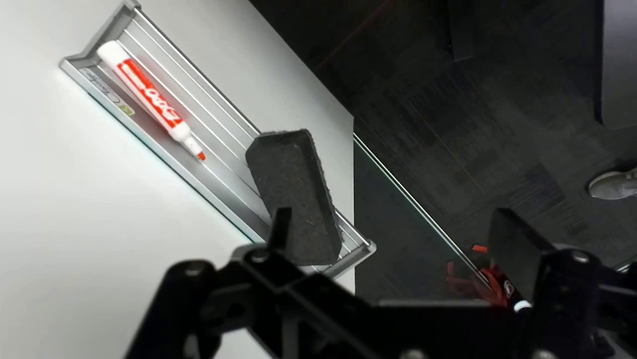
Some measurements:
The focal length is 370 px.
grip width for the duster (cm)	5.6
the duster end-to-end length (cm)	12.7
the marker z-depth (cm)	30.5
